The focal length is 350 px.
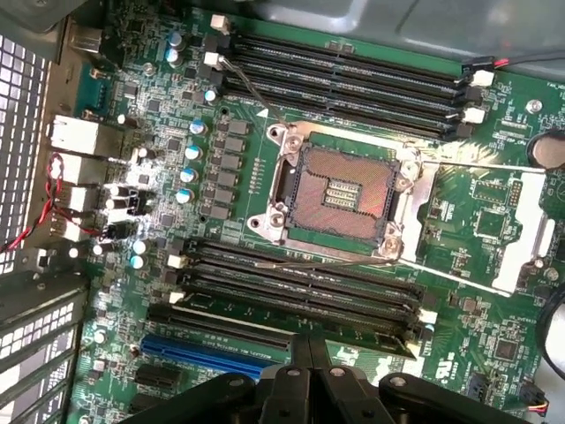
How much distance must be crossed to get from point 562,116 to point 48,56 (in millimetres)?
286

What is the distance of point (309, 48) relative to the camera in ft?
0.664

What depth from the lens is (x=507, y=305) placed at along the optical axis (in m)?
0.212

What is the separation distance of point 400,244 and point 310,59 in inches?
4.77

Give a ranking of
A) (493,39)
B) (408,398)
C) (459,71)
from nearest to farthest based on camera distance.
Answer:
(408,398) → (493,39) → (459,71)

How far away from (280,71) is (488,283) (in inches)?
7.10

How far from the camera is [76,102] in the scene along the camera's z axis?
198 millimetres

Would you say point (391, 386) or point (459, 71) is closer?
point (391, 386)

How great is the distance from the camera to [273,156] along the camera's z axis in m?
0.212

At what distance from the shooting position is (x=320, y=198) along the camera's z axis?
210mm

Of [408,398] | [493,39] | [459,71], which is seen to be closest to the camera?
[408,398]

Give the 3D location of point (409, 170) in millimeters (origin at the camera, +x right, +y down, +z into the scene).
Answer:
(75, -27, 205)

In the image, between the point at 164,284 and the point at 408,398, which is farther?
the point at 164,284

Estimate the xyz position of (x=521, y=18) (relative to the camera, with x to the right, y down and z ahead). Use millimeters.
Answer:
(107, -89, 154)

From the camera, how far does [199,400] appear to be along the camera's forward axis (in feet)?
0.284

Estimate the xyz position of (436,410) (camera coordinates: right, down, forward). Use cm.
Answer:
(3.9, 4.8, 8.6)

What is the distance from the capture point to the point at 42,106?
177 mm

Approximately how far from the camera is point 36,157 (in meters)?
0.179

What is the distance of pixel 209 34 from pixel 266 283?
156mm

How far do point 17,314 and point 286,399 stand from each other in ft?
0.497

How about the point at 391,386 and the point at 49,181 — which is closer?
the point at 391,386

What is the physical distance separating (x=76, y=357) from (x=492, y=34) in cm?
30.5

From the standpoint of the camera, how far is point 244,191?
213 mm
